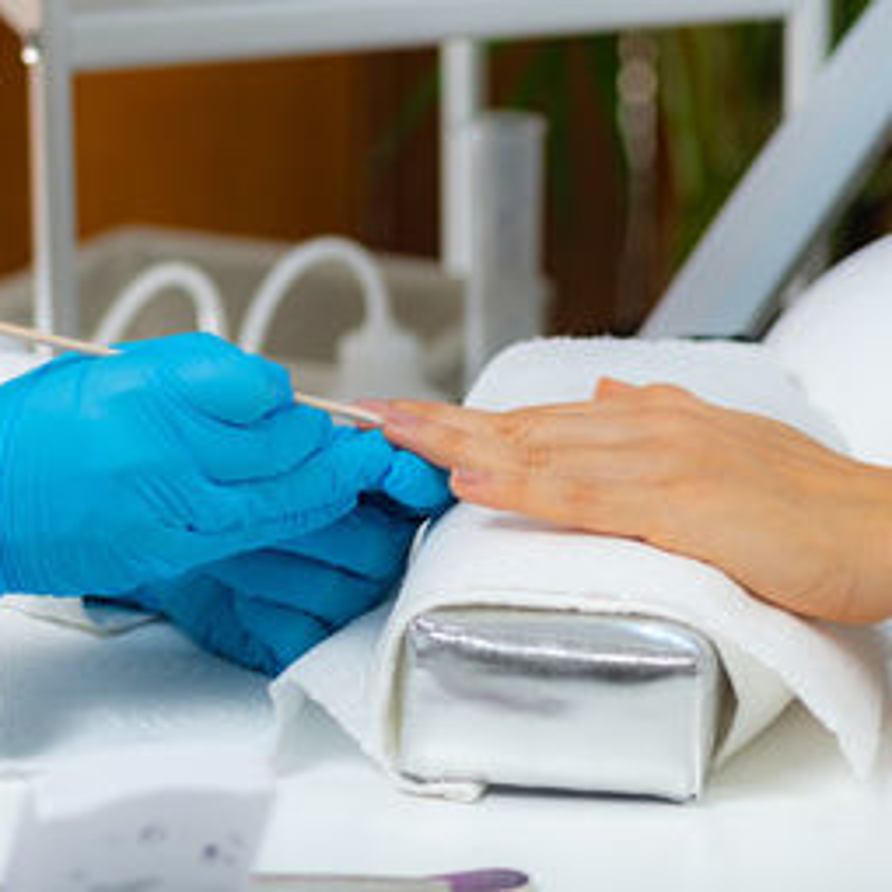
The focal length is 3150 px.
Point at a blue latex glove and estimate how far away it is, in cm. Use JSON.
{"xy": [155, 466], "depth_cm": 123.5}
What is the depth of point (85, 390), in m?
1.248
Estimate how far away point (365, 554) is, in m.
1.360
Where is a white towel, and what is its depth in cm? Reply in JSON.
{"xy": [606, 571], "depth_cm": 123.0}
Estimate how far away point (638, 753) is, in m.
1.200
